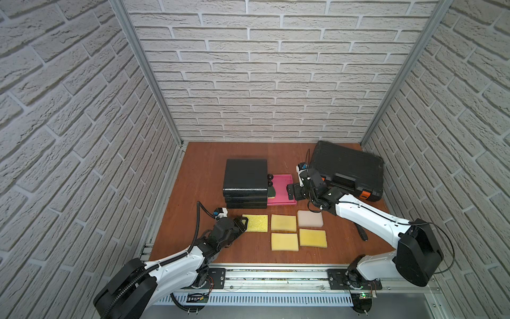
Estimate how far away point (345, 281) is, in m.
0.750
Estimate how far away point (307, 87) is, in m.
0.989
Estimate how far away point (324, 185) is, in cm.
65.8
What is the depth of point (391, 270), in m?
0.516
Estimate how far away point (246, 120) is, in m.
1.167
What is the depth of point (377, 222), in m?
0.487
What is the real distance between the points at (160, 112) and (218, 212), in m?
0.653
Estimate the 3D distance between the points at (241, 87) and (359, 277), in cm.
95.4
